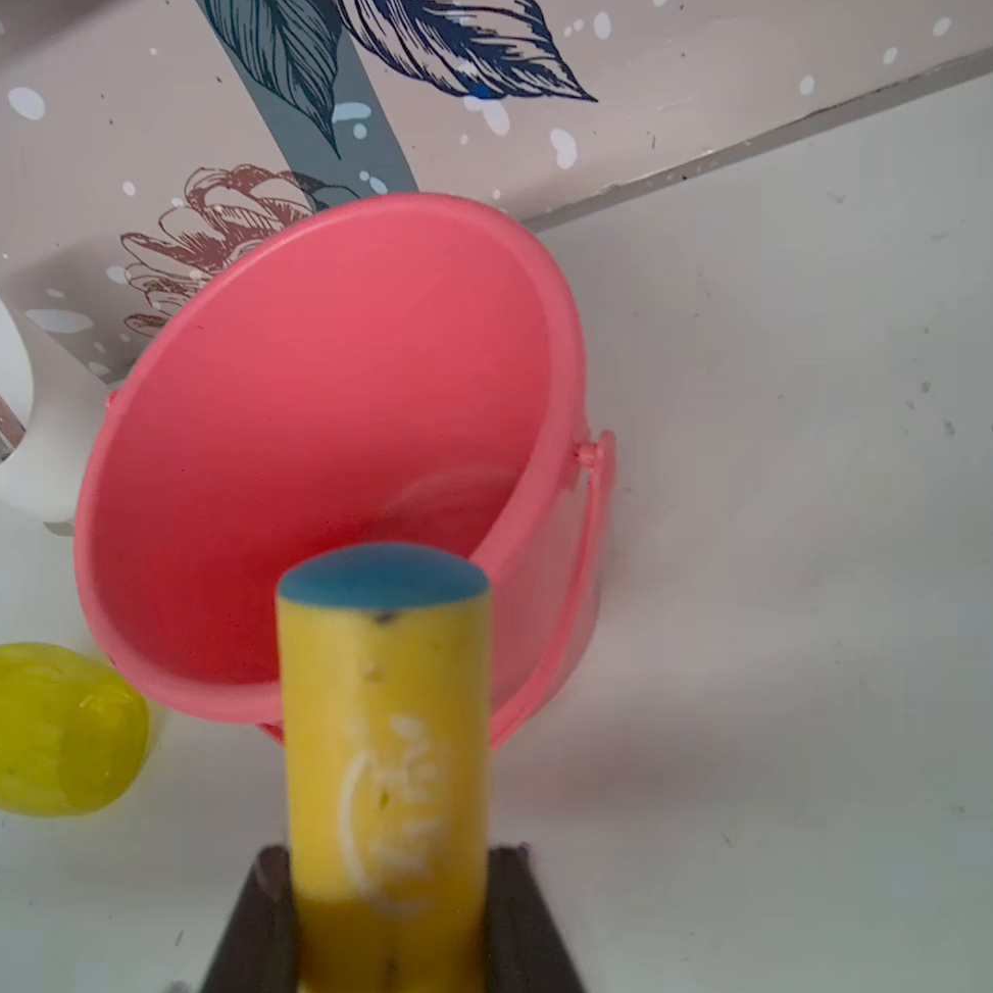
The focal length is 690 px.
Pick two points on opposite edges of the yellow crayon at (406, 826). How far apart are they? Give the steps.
Actual size ≈ 2.2 cm
Opposite edges: (291, 826), (486, 826)
Size in pixels = 486 − 291 = 195 px
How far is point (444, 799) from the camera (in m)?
0.073
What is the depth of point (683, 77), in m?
0.480
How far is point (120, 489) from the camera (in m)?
0.292
